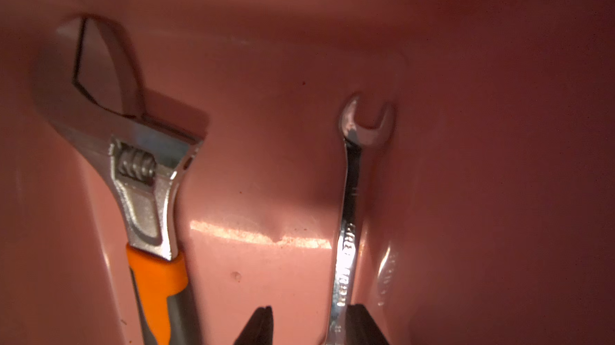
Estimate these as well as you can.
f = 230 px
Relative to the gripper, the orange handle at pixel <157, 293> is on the left.
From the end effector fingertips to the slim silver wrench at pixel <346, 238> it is 0.042m.
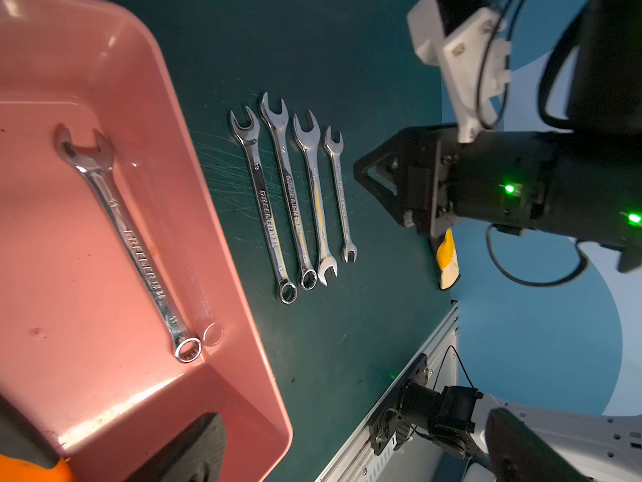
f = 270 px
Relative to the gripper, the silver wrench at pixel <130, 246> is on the left.
